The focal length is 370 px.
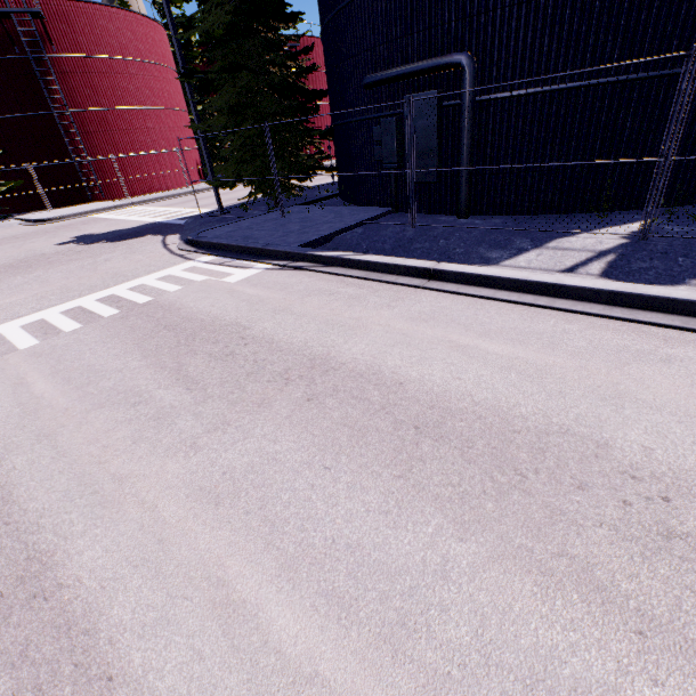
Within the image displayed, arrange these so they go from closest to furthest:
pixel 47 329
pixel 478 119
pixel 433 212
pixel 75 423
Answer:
pixel 75 423 → pixel 47 329 → pixel 478 119 → pixel 433 212

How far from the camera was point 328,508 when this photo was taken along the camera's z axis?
118 inches

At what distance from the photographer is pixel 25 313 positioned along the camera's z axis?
7958mm

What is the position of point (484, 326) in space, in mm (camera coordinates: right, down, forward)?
(1972, -310, 5259)

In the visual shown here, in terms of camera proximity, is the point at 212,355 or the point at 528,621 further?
the point at 212,355

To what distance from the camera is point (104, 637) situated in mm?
2369

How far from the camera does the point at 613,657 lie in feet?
6.57

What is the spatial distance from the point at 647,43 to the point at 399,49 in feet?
19.2

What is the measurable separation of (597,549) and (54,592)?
3802 millimetres

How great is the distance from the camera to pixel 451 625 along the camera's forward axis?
2209mm

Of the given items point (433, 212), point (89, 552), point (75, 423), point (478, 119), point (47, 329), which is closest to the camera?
point (89, 552)

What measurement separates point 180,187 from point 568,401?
36.6 m

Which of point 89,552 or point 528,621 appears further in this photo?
point 89,552

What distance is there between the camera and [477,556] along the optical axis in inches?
99.9

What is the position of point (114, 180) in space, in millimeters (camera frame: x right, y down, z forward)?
(-18205, -13072, 28369)

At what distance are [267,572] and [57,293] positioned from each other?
31.4 feet

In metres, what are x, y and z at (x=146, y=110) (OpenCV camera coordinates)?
(-15.96, -18.89, 28.69)

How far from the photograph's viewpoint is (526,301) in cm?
566

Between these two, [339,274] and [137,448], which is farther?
[339,274]

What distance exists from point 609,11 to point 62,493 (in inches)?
500

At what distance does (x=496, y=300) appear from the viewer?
234 inches

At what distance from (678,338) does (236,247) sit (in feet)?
31.8

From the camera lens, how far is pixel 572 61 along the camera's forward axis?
27.1 feet
